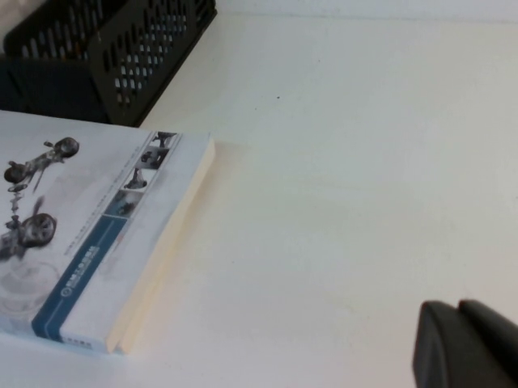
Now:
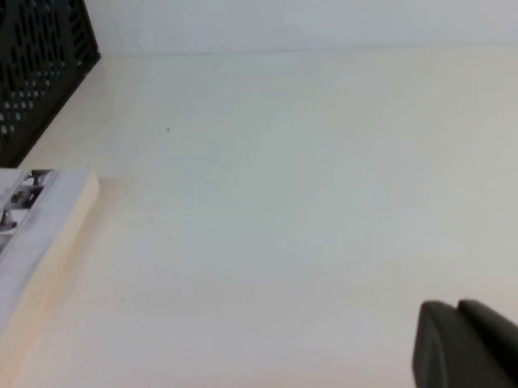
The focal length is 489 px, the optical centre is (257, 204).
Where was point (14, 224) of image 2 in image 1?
[145, 183]
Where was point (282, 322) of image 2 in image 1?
[378, 305]
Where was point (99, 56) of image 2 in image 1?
[216, 12]
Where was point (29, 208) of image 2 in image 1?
[157, 168]
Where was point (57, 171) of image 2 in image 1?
[180, 135]
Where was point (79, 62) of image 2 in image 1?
[198, 19]
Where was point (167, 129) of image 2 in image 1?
[278, 97]
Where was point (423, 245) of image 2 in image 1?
out of view
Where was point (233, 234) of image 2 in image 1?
[336, 212]
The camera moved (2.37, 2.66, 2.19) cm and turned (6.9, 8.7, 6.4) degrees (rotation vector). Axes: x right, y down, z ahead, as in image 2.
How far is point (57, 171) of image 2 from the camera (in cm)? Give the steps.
Match in image 1: (180, 135)
Lens distortion: small
Corrected for the turn = (180, 135) rotated by (-6.9, -8.7, -6.4) degrees = (98, 206)
Disparity in x = 98 − 57 = 41 px
Pixels from centre = 98 − 257 = -159 px
Depth = (focal length × move right − pixels from centre × move ahead) ÷ disparity = (489 × 2.37 − (-159) × 2.19) ÷ 41 = (1158.93 − (-348.21)) ÷ 41 = 1507.14 ÷ 41 = 36.8 cm
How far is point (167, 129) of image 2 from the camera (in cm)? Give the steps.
Match in image 1: (278, 97)
Lens distortion: small
Corrected for the turn = (278, 97) rotated by (-6.9, -8.7, -6.4) degrees = (195, 159)
Disparity in y = 159 − 129 = 30 px
Pixels from centre = 159 − 204 = -45 px
Depth = (focal length × move down − pixels from centre × move ahead) ÷ disparity = (489 × 2.66 − (-45) × 2.19) ÷ 30 = (1300.74 − (-98.55)) ÷ 30 = 1399.29 ÷ 30 = 46.6 cm
